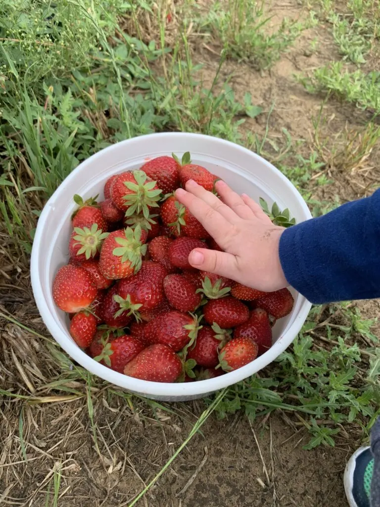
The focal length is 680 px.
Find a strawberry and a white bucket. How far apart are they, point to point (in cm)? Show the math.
Strawberry: pixel (155, 364), depth: about 48.9 cm
White bucket: pixel (131, 159), depth: about 58.8 cm
Difference across the image: about 16.4 cm
Depth difference = 58.8 - 48.9 = 9.9 cm
Distance = sqrt(difference across the image^2 + depth difference^2) = sqrt(16.4^2 + 9.9^2) = 19.2 cm
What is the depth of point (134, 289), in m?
0.516
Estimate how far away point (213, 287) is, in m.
0.509
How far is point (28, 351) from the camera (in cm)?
56.6
